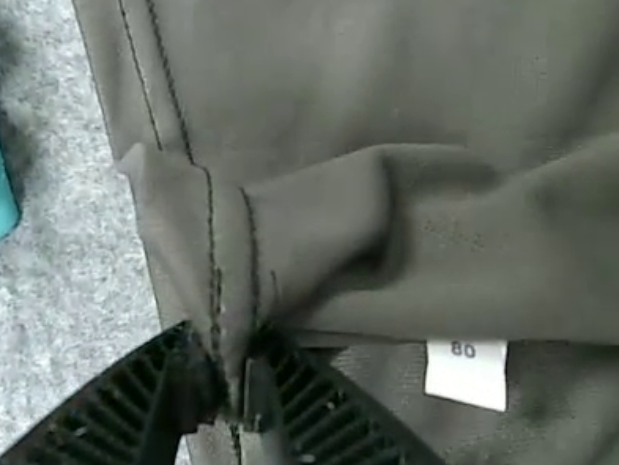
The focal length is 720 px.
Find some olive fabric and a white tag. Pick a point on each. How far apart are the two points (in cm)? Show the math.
Olive fabric: at (429, 96), depth ≈ 16.2 cm
White tag: at (467, 372), depth ≈ 15.8 cm
Gap across the image ≈ 6.2 cm
Depth gap = 16.2 − 15.8 = 0.4 cm
Total distance = √(gap across the image² + depth gap²) = √(6.2² + 0.4²) = 6.2 cm
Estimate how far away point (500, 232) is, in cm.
15.4
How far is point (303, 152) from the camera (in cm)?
16.6
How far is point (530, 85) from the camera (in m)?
0.159
